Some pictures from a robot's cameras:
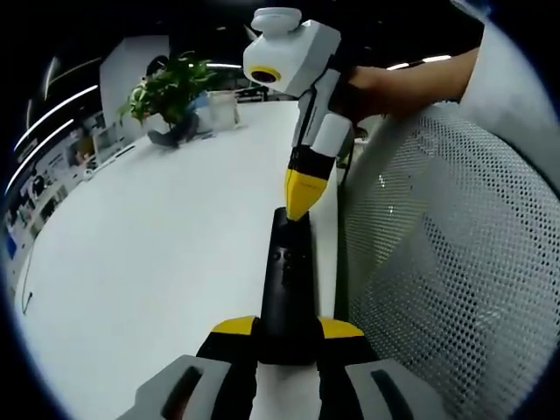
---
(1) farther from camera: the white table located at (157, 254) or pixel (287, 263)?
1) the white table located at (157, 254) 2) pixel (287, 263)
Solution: 1) the white table located at (157, 254)
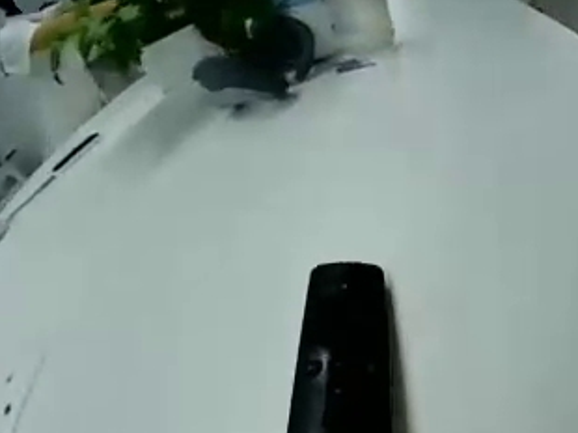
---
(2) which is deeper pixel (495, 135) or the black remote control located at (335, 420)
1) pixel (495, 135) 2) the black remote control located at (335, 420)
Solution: 1) pixel (495, 135)
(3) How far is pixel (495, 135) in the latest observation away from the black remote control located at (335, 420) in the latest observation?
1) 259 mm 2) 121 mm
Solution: 1) 259 mm
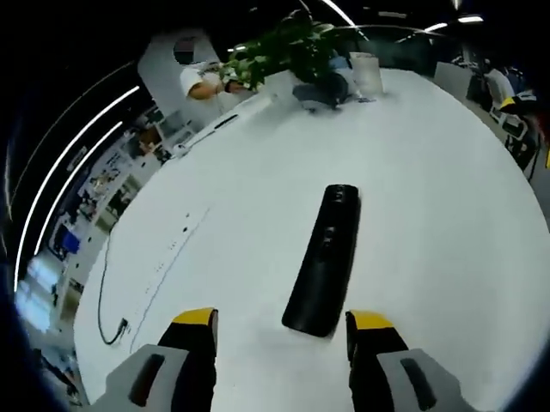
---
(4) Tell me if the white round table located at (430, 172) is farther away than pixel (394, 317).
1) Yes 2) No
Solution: 1) Yes
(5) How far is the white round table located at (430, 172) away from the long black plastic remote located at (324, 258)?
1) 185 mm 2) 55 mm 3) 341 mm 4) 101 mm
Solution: 1) 185 mm
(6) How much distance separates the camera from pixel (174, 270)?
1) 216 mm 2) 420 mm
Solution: 1) 216 mm
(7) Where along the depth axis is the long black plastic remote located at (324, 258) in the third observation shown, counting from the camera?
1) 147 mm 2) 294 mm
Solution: 1) 147 mm
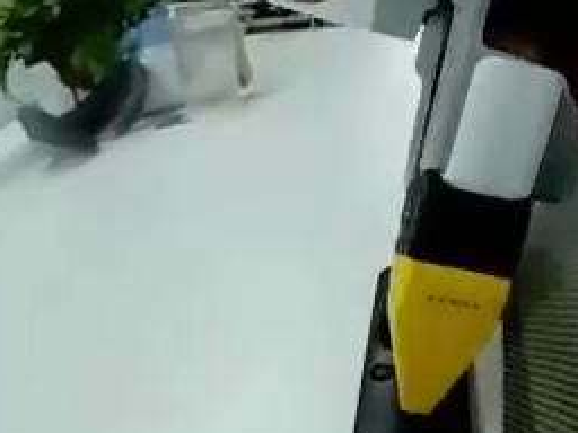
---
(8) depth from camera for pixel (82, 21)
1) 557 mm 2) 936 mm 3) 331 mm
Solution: 1) 557 mm
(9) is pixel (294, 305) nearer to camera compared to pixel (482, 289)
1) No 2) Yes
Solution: 1) No
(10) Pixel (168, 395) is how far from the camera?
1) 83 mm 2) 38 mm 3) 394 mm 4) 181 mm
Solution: 4) 181 mm
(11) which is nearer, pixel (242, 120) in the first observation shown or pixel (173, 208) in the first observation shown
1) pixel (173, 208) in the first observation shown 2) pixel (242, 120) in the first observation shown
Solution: 1) pixel (173, 208) in the first observation shown
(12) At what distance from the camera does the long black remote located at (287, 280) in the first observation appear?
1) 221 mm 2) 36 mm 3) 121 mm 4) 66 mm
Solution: 3) 121 mm
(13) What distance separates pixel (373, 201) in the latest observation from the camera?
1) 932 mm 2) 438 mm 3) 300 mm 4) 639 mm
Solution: 3) 300 mm
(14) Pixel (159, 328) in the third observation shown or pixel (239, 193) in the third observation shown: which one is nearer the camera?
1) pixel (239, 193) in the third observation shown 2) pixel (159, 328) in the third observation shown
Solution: 2) pixel (159, 328) in the third observation shown
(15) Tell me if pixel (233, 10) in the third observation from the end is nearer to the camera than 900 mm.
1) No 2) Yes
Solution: 2) Yes
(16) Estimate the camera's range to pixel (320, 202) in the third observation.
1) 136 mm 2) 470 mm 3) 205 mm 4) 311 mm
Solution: 3) 205 mm
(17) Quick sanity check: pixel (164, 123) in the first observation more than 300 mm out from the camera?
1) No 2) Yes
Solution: 2) Yes
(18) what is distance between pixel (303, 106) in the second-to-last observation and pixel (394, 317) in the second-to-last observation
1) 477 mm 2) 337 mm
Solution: 1) 477 mm
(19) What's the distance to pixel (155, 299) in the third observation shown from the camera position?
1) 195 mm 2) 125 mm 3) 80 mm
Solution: 1) 195 mm
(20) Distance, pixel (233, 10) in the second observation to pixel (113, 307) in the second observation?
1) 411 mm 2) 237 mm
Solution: 1) 411 mm
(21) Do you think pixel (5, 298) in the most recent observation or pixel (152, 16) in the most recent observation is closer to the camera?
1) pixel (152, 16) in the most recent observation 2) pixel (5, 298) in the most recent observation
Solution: 2) pixel (5, 298) in the most recent observation
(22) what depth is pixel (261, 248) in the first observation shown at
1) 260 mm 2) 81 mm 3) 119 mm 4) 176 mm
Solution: 4) 176 mm
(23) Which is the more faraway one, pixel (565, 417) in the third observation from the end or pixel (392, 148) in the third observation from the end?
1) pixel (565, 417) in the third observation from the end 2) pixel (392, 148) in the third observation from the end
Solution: 2) pixel (392, 148) in the third observation from the end
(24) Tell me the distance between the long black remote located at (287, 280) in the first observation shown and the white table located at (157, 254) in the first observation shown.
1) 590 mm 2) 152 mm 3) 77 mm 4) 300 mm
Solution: 2) 152 mm
